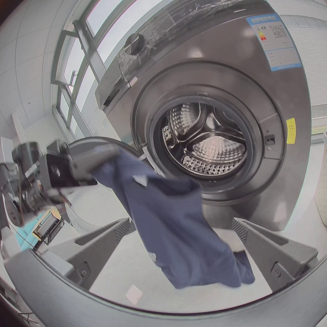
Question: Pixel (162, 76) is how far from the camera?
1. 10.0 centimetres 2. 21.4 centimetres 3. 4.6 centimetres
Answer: 2.

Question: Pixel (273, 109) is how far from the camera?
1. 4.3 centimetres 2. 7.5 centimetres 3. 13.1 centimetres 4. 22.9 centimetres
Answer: 3.

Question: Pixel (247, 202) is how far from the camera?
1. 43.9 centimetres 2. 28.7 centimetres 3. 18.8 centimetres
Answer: 2.

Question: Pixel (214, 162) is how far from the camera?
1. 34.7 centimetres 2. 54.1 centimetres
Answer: 2.

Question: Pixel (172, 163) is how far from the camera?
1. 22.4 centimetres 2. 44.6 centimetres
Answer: 2.

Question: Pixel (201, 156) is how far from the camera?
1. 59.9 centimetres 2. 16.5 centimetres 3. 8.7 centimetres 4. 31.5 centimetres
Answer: 1.

